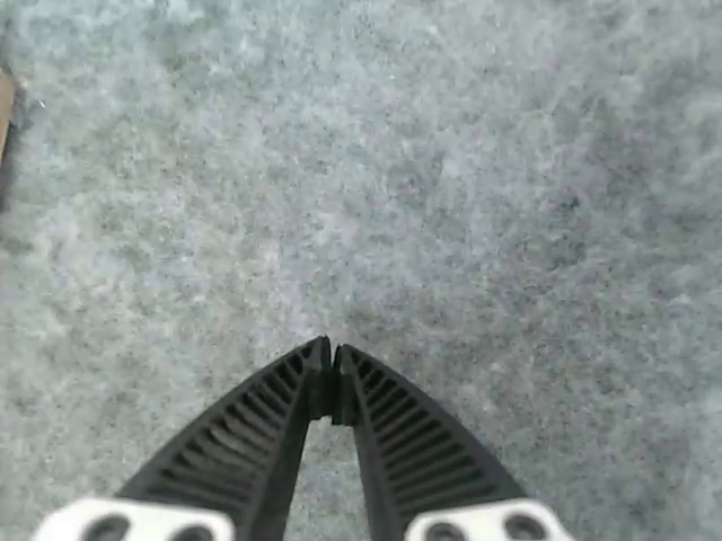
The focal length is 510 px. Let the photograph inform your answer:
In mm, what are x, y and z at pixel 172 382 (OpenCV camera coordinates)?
(-53, 30, 136)

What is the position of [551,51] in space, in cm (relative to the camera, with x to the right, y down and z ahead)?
(5.0, -6.2, 14.3)

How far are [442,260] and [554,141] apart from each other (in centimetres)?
4.5

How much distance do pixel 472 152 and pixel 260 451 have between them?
9.5 cm

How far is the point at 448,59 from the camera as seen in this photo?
144mm

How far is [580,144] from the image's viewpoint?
14.0 cm

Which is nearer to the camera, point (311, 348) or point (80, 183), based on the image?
point (311, 348)

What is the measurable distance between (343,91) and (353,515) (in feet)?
0.375

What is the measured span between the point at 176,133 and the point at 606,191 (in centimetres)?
12.0

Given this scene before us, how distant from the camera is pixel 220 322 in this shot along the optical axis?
0.138 metres

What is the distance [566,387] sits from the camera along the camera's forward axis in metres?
0.133

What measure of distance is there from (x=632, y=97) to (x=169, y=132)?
5.09 inches

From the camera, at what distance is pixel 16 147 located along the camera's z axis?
0.477 feet

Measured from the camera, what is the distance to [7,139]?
14.6 cm

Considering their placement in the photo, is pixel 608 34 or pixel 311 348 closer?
pixel 311 348

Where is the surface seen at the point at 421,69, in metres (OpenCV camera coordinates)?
(0.014, -0.057, 0.144)

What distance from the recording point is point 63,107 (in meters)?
0.146

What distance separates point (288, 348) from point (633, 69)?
0.123 m

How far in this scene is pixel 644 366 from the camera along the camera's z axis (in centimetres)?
13.3

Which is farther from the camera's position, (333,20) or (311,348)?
(333,20)

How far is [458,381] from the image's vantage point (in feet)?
0.439
